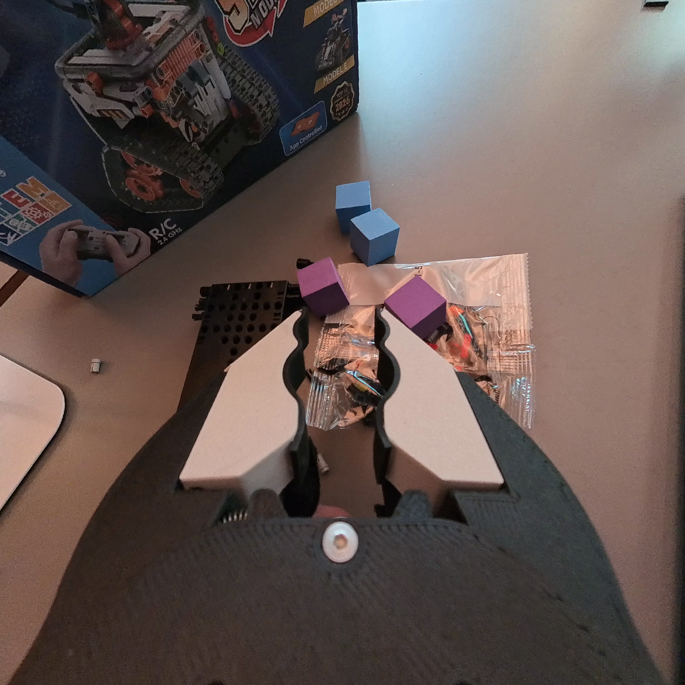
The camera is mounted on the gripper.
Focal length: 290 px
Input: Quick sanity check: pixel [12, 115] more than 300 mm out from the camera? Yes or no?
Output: No
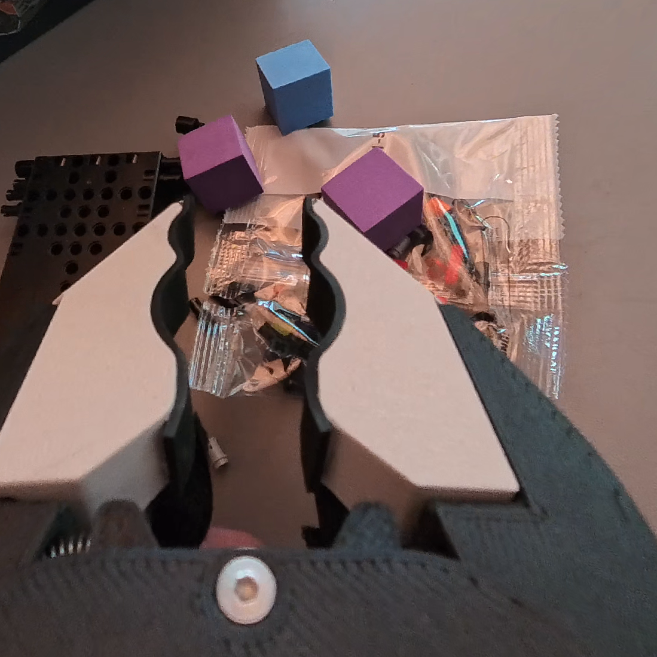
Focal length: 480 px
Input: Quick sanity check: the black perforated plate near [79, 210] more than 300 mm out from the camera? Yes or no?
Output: No
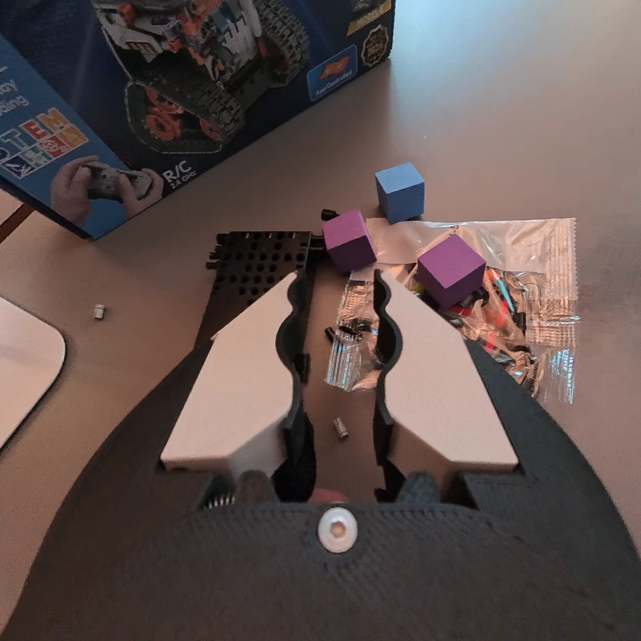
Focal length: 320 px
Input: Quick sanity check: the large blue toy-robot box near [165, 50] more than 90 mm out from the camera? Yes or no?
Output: Yes
